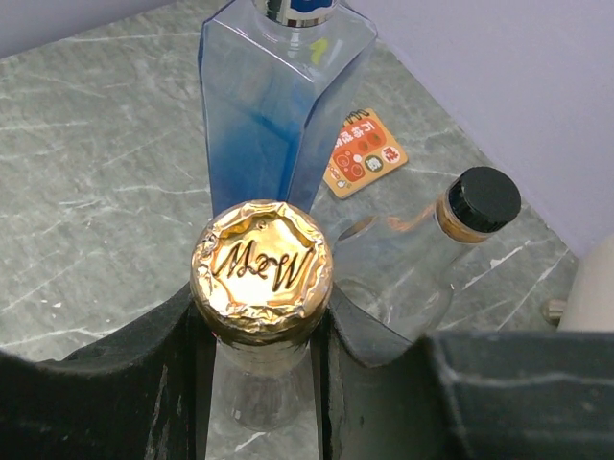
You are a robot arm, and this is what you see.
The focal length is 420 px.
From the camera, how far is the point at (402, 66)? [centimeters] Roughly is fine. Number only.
56
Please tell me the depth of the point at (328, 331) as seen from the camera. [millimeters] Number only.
100
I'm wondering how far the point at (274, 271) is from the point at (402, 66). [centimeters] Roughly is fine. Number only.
55
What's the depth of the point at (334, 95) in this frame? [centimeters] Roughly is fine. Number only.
18
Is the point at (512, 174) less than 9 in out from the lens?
No.
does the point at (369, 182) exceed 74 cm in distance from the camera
No.
